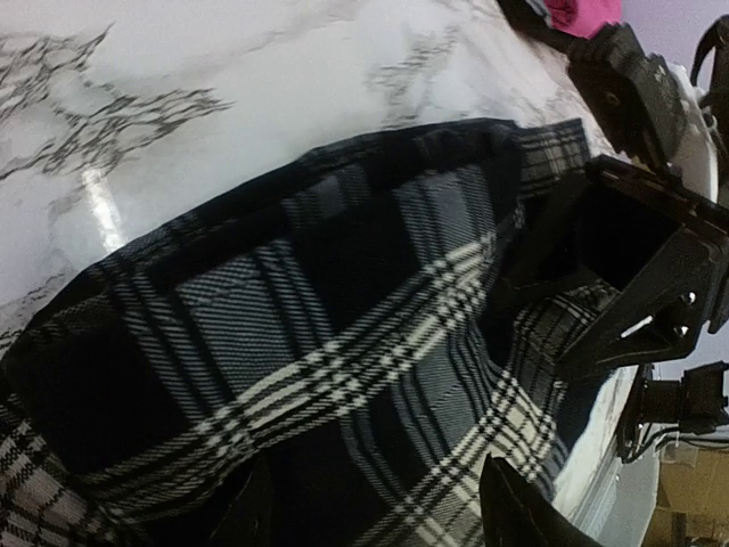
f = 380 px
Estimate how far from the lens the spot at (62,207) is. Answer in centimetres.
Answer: 8.8 centimetres
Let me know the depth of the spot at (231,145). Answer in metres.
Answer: 0.126 metres
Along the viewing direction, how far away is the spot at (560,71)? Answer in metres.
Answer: 0.366 metres
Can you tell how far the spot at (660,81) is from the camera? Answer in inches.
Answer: 3.7 inches
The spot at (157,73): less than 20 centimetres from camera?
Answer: Yes
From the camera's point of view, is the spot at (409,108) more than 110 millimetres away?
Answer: Yes
